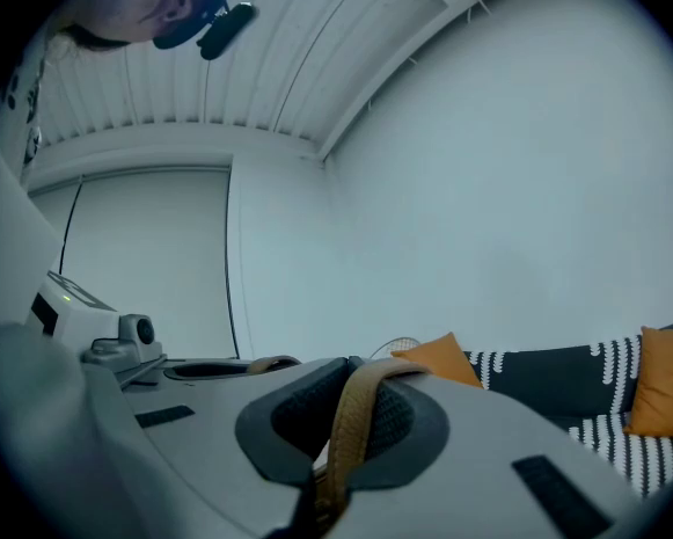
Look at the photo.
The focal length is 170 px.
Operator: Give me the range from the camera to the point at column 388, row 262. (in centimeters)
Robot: From the viewpoint of this photo, the point at column 388, row 262 is 131.7 cm away.
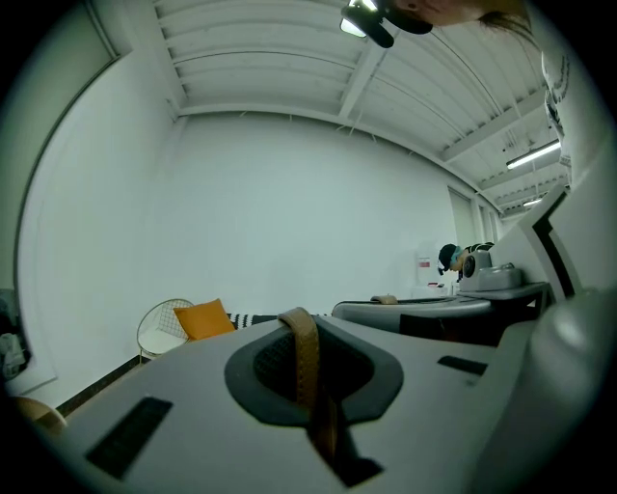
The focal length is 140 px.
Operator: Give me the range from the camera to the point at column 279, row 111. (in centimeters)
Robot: From the viewpoint of this photo, the point at column 279, row 111 is 120.7 cm away.
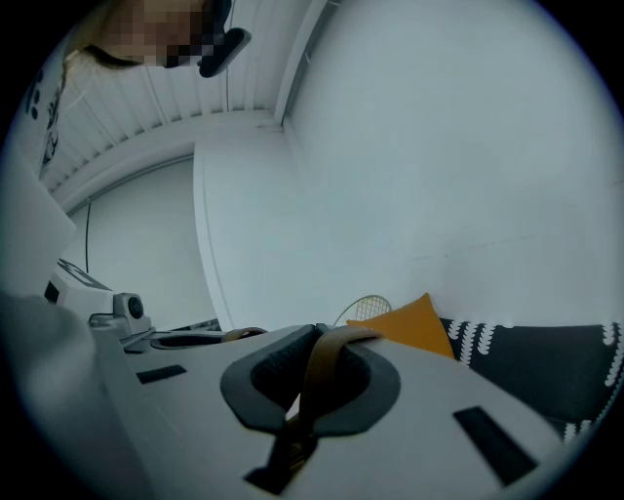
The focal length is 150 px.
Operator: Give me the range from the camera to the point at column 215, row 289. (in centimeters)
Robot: From the viewpoint of this photo, the point at column 215, row 289 is 110.6 cm away.
